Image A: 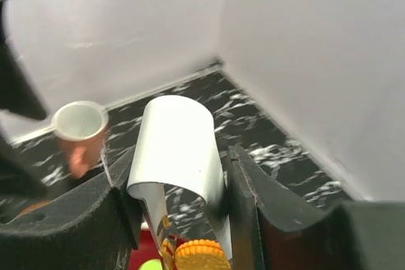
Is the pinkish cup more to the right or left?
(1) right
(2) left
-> 2
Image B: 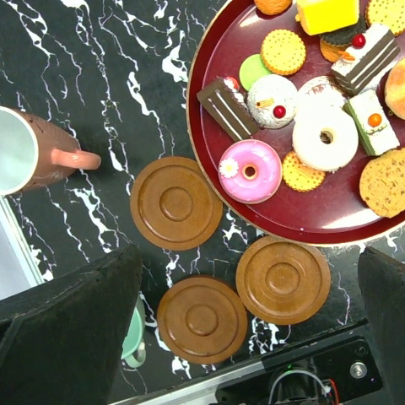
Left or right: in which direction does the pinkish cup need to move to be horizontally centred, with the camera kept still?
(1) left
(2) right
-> 2
